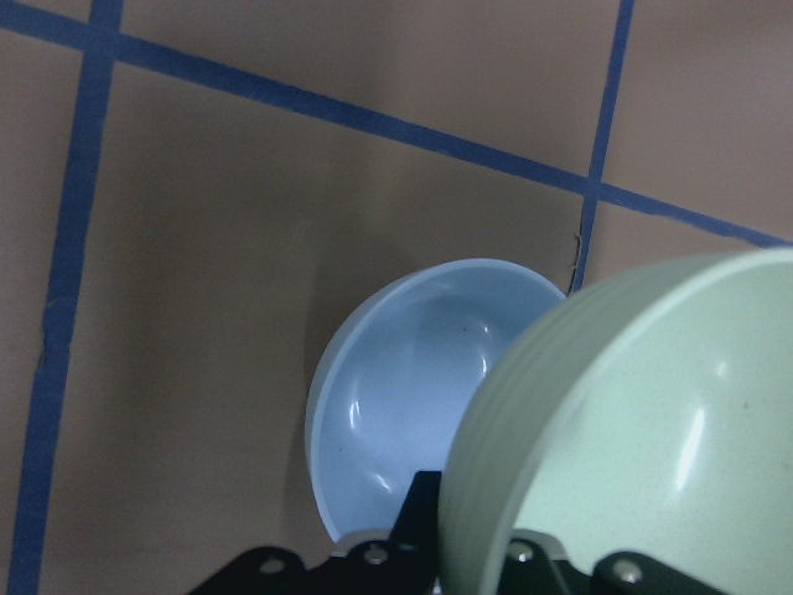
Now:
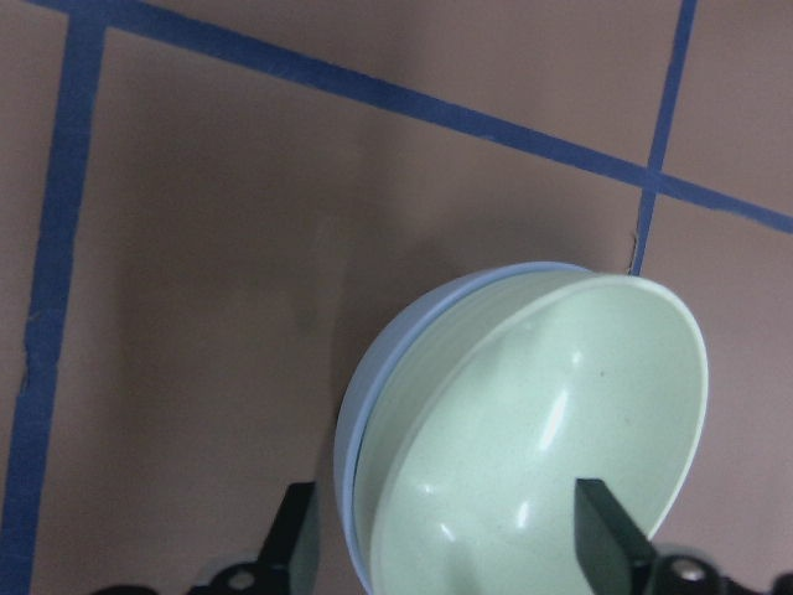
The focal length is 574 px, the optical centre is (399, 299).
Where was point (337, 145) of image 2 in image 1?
[311, 159]
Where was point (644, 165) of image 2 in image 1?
[586, 175]
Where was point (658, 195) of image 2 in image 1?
[599, 201]
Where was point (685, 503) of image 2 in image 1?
hidden
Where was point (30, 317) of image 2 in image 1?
[47, 305]
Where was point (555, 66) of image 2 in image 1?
[502, 90]
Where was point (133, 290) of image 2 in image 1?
[135, 282]
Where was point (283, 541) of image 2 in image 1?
on the gripper
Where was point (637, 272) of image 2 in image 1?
[582, 268]
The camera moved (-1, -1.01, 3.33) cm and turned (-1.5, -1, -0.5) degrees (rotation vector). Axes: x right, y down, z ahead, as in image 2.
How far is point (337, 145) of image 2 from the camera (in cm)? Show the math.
Match in image 1: (311, 159)
Lens distortion: small
Corrected for the turn = (311, 159) rotated by (1.5, 1, 0.5) degrees = (322, 143)
Parallax in x = 322 - 337 = -15 px
Pixels from centre = 322 - 399 = -77 px
Depth = (focal length * move right - pixels from centre * move ahead) / parallax = (574 * (-1) - (-77) * 3.33) / (-15) = (-574 - (-256.41)) / (-15) = -317.59 / (-15) = 21.2 cm
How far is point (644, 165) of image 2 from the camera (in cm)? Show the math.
Match in image 1: (586, 175)
Lens distortion: small
Corrected for the turn = (586, 175) rotated by (1.5, 1, 0.5) degrees = (599, 160)
Parallax in x = 599 - 644 = -45 px
Pixels from centre = 599 - 399 = 200 px
Depth = (focal length * move right - pixels from centre * move ahead) / parallax = (574 * (-1) - 200 * 3.33) / (-45) = (-574 - 666) / (-45) = -1240 / (-45) = 27.6 cm
